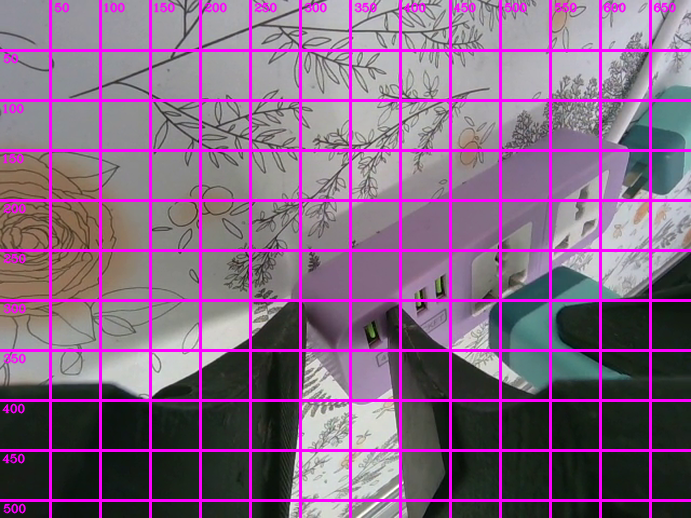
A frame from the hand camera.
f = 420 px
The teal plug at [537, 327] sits 3in from the gripper's fingertips.
